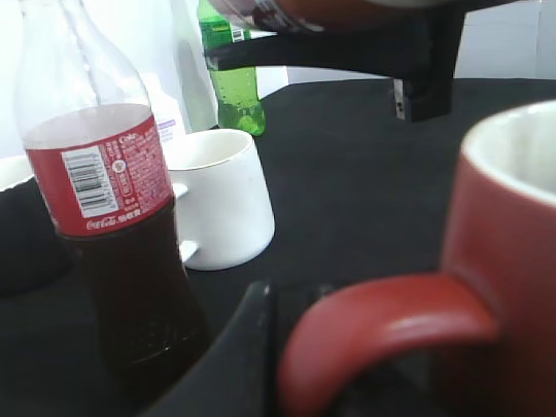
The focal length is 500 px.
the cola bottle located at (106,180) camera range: 8.6 inches.
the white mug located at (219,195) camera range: 13.8 inches.
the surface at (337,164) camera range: 20.1 inches.
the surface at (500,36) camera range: 26.6 inches.
